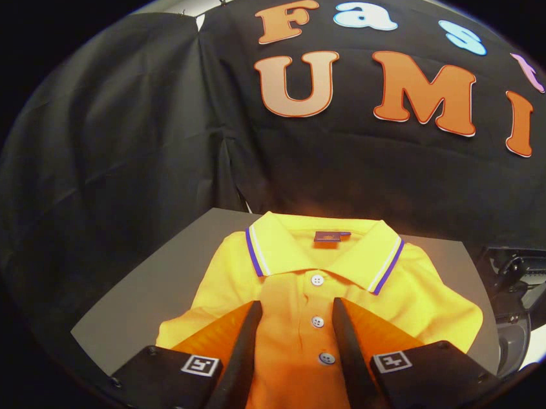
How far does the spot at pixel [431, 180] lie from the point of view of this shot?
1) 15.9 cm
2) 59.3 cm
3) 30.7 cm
2) 59.3 cm
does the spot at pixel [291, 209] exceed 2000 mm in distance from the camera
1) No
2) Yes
1) No
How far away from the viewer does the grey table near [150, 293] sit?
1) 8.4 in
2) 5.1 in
1) 8.4 in
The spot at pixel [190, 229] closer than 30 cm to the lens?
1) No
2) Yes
1) No
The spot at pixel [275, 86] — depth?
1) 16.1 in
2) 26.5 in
2) 26.5 in
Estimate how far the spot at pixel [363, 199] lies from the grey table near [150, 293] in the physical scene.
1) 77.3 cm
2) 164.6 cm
1) 77.3 cm
